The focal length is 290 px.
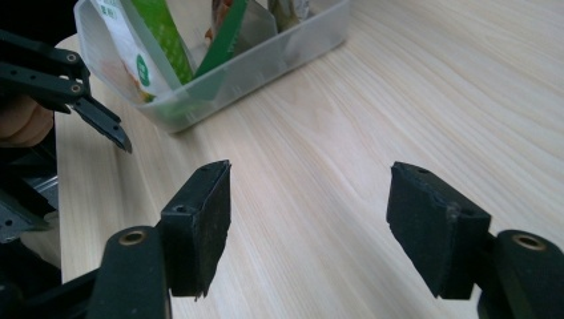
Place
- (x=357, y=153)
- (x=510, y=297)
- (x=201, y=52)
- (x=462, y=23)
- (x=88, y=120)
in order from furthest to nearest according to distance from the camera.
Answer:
(x=201, y=52) > (x=462, y=23) > (x=357, y=153) > (x=88, y=120) > (x=510, y=297)

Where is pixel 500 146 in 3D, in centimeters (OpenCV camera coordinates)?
(15.8, -0.9, 20.7)

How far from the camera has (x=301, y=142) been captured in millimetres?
248

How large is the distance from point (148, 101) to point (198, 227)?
0.221 meters

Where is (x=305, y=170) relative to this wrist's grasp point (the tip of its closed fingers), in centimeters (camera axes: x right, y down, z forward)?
(1.0, 0.3, 12.0)

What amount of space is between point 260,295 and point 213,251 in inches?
4.95

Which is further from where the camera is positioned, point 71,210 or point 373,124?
point 71,210

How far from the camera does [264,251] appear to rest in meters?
0.204

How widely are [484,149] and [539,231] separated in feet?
0.205

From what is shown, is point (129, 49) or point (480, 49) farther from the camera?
point (480, 49)

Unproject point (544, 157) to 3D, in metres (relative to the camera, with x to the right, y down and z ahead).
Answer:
(0.180, -0.001, 0.196)

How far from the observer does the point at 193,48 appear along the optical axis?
0.359m

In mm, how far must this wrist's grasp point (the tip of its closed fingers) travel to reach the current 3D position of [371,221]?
108

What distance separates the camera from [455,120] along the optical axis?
227 millimetres

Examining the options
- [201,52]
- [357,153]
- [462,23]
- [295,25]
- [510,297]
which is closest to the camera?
[510,297]

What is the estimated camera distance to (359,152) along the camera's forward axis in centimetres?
23.1

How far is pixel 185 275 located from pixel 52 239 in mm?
394

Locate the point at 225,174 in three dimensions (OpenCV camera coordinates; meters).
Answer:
(-0.018, 0.005, 0.093)

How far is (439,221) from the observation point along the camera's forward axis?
0.073 metres

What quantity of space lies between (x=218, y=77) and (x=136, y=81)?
0.072 metres

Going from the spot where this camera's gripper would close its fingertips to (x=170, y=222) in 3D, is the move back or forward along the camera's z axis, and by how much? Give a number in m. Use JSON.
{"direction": "back", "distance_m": 0.045}

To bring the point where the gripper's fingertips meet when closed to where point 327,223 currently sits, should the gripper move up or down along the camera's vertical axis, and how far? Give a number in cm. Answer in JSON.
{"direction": "down", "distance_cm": 3.9}

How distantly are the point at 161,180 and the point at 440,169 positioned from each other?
0.752 ft

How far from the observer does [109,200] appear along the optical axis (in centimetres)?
26.1

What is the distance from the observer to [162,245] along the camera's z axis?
0.219 feet

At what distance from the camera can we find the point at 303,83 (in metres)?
0.286

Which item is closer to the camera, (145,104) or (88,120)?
(88,120)
